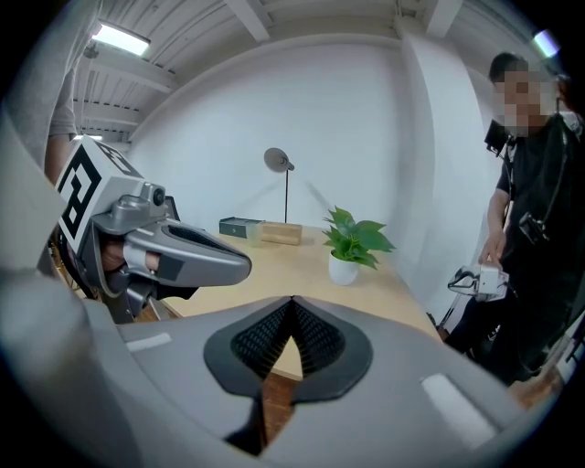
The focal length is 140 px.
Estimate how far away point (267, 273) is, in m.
0.407
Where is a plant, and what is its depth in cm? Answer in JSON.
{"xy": [352, 239], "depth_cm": 32.6}
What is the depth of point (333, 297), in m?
0.317
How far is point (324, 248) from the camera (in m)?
0.640
